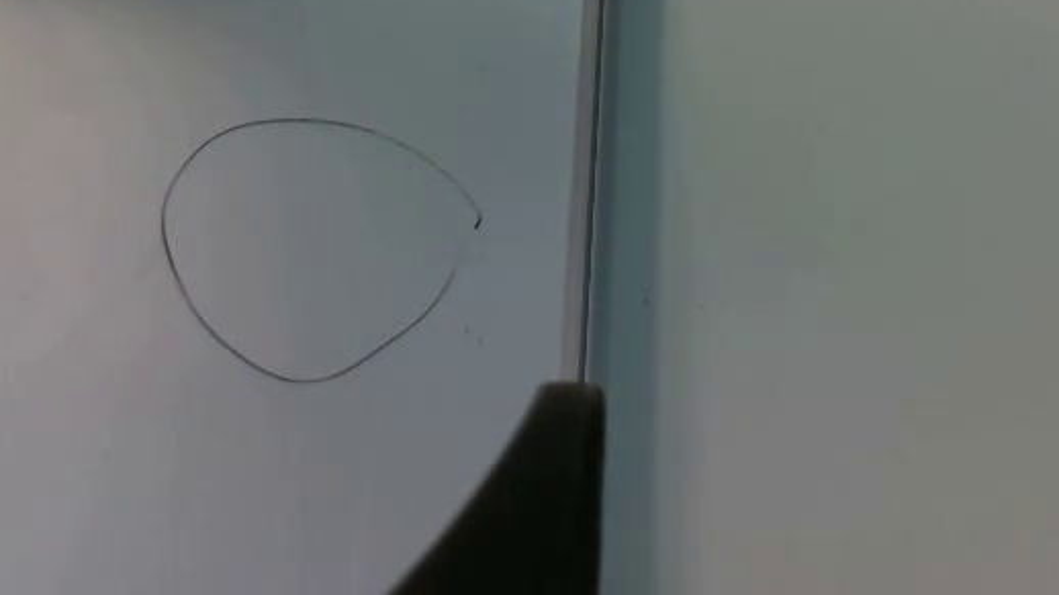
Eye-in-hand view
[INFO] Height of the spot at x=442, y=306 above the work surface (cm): 0
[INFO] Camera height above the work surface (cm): 38
